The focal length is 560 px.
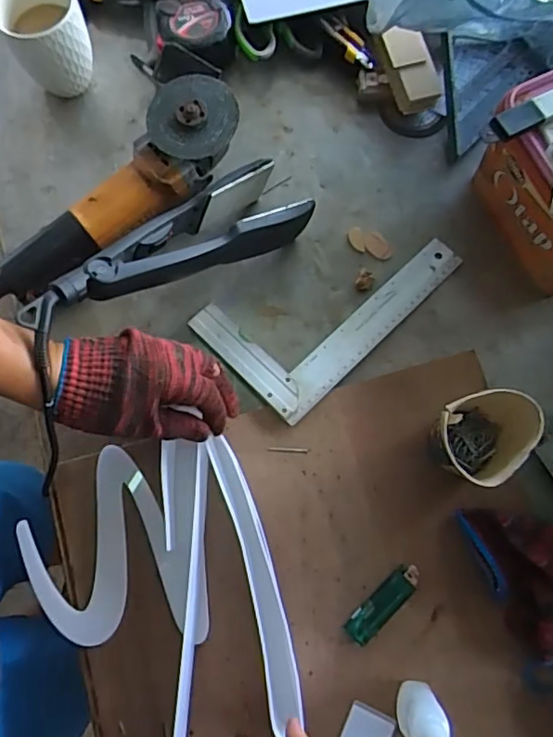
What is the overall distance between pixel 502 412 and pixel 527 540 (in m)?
0.11

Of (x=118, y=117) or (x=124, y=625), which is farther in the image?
(x=118, y=117)

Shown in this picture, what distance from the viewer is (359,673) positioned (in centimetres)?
49.0

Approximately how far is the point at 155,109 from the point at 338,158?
20.8 cm

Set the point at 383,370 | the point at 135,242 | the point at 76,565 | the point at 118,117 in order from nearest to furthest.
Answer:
the point at 135,242 → the point at 76,565 → the point at 383,370 → the point at 118,117

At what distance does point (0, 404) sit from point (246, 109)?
3.186 ft

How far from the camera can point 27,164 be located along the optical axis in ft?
2.02

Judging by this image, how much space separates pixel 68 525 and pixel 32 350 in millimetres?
190

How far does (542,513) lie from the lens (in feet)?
1.69

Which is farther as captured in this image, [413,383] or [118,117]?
[118,117]

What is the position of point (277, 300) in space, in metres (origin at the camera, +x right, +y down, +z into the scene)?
(0.001, -0.071, 0.585)

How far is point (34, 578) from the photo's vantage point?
49.6 centimetres

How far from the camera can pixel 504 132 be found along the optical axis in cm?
48.0

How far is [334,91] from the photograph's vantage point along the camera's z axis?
645mm

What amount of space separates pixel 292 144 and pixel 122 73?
0.700 ft

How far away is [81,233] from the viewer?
0.54m

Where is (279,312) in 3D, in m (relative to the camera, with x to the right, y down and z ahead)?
(0.003, -0.058, 0.582)

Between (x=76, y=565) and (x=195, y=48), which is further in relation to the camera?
(x=195, y=48)

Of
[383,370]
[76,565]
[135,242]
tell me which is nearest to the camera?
[135,242]

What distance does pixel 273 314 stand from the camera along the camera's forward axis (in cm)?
58.1

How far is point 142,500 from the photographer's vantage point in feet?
1.68

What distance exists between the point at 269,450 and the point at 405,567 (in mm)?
161

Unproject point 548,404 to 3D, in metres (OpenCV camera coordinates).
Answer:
(0.279, 0.037, 0.574)
